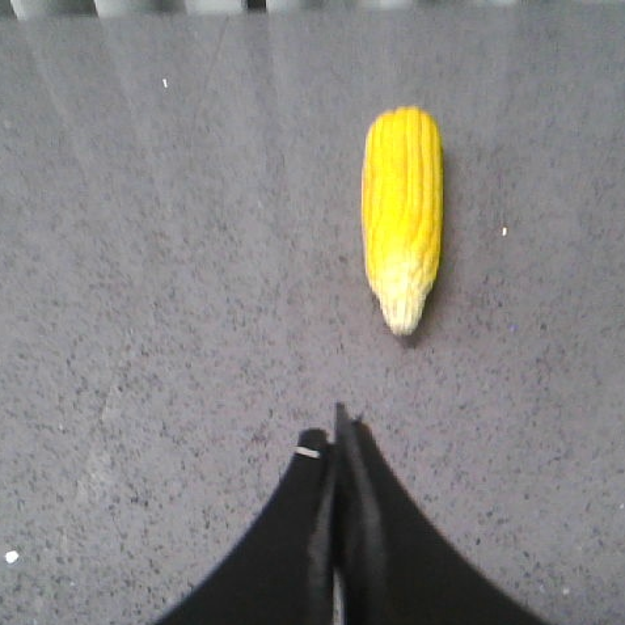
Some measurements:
the corn at [401, 169] less than 450 mm from the end effector fingertips
Yes or no?
yes

